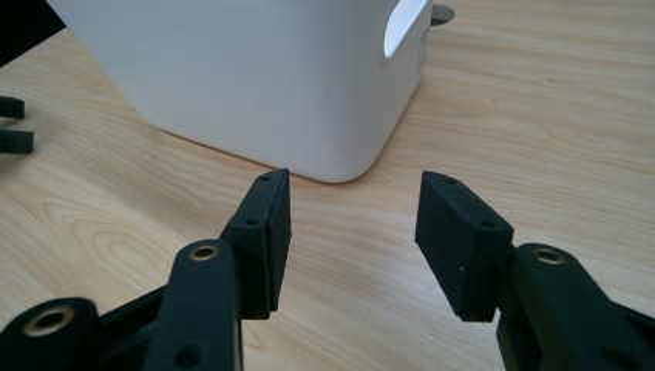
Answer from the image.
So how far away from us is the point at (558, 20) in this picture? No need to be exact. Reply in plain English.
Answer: The point at (558, 20) has a depth from the camera of 0.34 m.
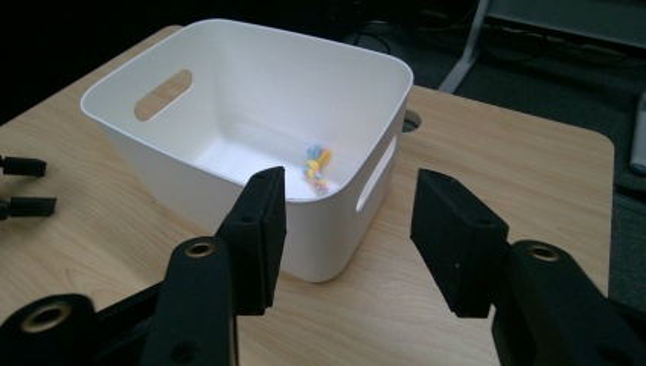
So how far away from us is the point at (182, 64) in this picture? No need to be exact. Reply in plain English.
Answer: The point at (182, 64) has a depth from the camera of 0.37 m.
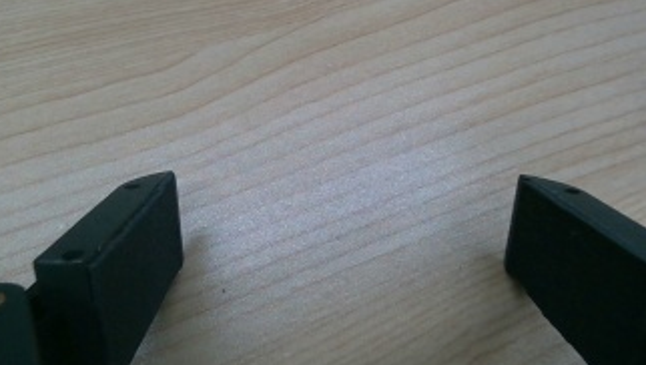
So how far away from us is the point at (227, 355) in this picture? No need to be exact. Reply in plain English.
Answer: The point at (227, 355) has a depth from the camera of 0.10 m.
